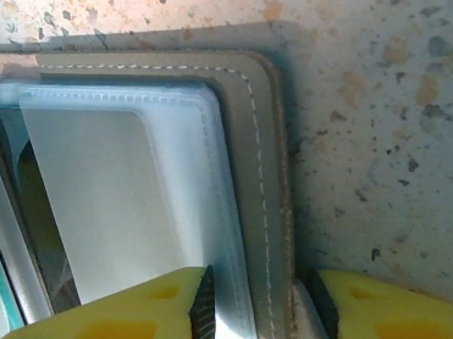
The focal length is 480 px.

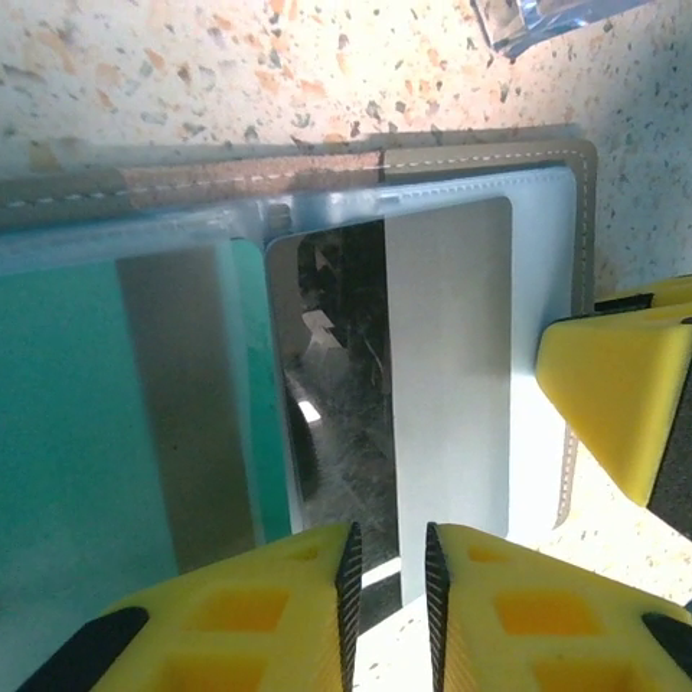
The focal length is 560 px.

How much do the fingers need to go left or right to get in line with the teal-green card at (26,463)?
left by 5.2 cm
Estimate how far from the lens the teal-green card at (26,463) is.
~7.9 cm
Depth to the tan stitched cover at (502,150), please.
~11.8 cm
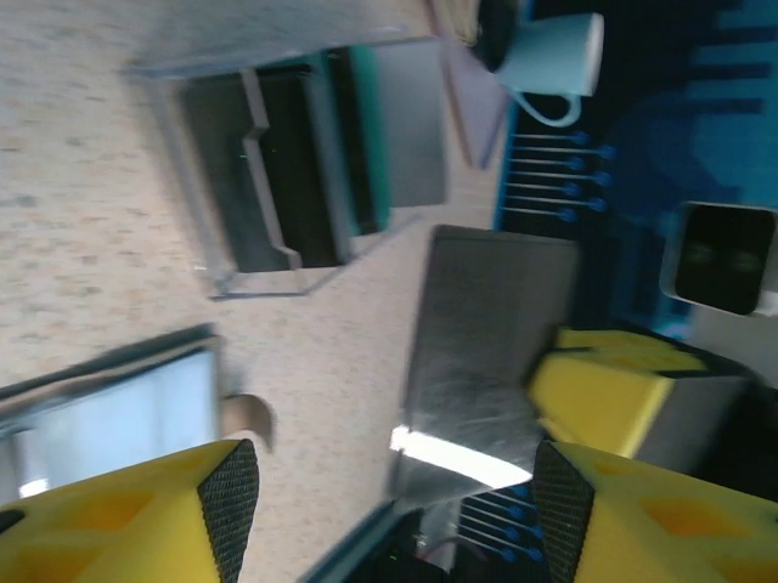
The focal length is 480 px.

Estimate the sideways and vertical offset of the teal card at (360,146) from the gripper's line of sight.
left by 1.8 cm / up by 3.1 cm
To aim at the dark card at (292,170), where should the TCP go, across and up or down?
left by 4.4 cm / up by 2.8 cm
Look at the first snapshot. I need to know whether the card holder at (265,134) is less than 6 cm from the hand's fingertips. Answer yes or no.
yes
